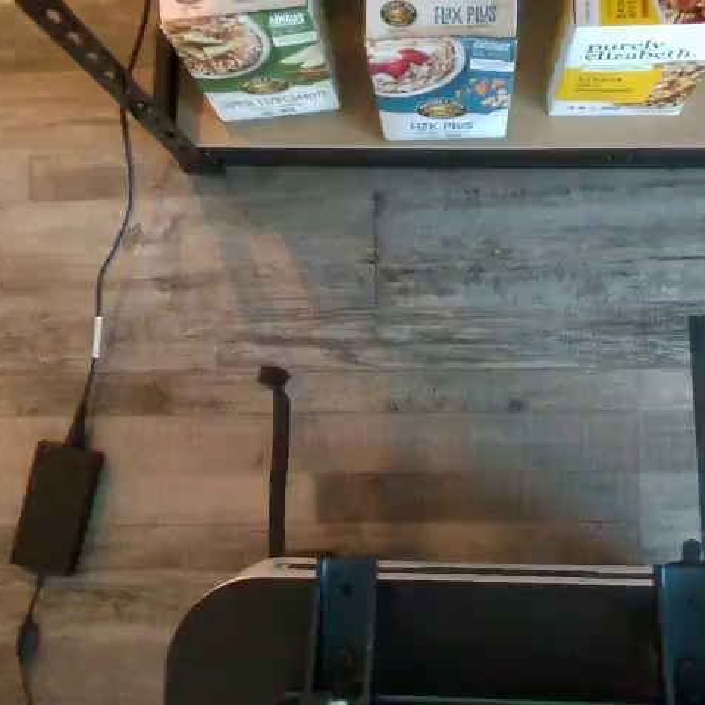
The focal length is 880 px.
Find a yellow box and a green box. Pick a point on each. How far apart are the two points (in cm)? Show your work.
Yellow box: at (641, 52), depth ≈ 75.8 cm
Green box: at (254, 58), depth ≈ 79.3 cm
Difference in the image plane ≈ 33.5 cm
Depth difference = 79.3 - 75.8 = 3.5 cm
Distance = √(difference in the image plane² + depth difference²) = √(33.5² + 3.5²) = 33.7 cm
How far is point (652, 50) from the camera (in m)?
0.76
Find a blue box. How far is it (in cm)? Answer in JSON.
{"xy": [444, 66], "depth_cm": 76.7}
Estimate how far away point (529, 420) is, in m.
0.97
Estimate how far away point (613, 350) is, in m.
0.97
